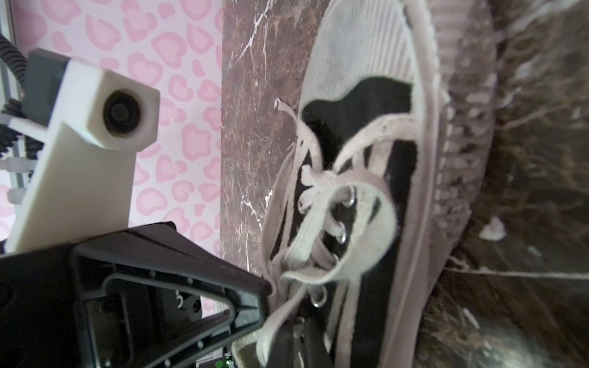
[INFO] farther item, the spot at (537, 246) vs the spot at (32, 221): the spot at (32, 221)
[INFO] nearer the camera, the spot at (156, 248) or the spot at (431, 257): the spot at (431, 257)
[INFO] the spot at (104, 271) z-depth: 10.0 centimetres
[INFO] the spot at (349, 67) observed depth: 9.3 centimetres
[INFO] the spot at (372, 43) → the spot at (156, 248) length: 11.4 centimetres
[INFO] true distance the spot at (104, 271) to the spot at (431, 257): 12.8 centimetres
